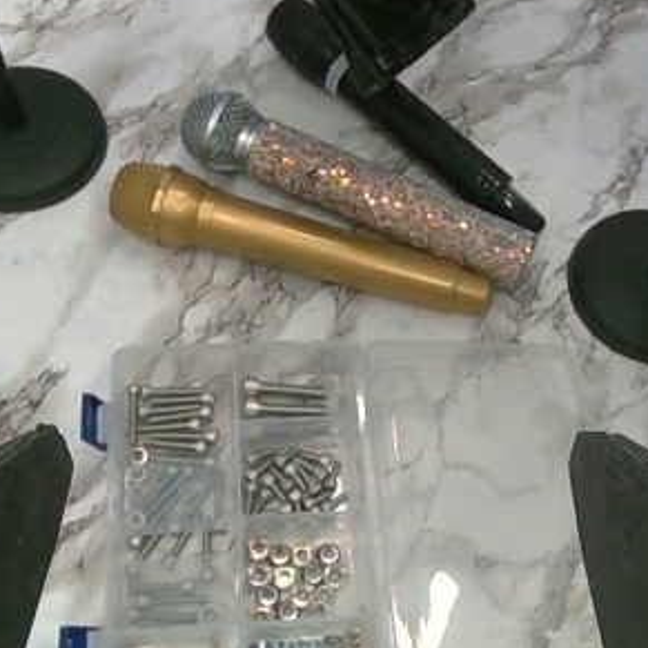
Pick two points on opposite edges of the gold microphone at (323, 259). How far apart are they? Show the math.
True size: about 23.0 cm
Opposite edges: (113, 186), (477, 313)
Size in pixels = sqrt((477 - 113)^2 + (313 - 186)^2) = 386 px
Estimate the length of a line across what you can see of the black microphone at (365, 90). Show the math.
True size: about 23.1 cm
Opposite edges: (274, 12), (529, 231)
Size in pixels = sqrt((529 - 274)^2 + (231 - 12)^2) = 336 px
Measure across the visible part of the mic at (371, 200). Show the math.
True size: about 23.0 cm
Opposite edges: (186, 114), (523, 271)
Size in pixels = sqrt((523 - 186)^2 + (271 - 114)^2) = 372 px
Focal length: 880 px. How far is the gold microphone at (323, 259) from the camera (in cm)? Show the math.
Distance from the camera = focal length * true size / size in pixels = 880 * 23.0 / 386 = 52.4 cm
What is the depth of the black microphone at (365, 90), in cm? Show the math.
Distance from the camera = focal length * true size / size in pixels = 880 * 23.1 / 336 = 60.5 cm
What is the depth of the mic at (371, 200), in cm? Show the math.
Distance from the camera = focal length * true size / size in pixels = 880 * 23.0 / 372 = 54.4 cm
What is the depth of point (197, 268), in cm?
54.3
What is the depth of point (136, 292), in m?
0.53
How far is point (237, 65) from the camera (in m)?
0.62
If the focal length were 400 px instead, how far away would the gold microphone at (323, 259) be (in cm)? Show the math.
Distance from the camera = focal length * true size / size in pixels = 400 * 23.0 / 386 = 23.8 cm
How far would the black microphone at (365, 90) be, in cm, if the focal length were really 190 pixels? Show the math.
Distance from the camera = focal length * true size / size in pixels = 190 * 23.1 / 336 = 13.1 cm
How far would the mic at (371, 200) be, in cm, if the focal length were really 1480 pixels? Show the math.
Distance from the camera = focal length * true size / size in pixels = 1480 * 23.0 / 372 = 91.5 cm
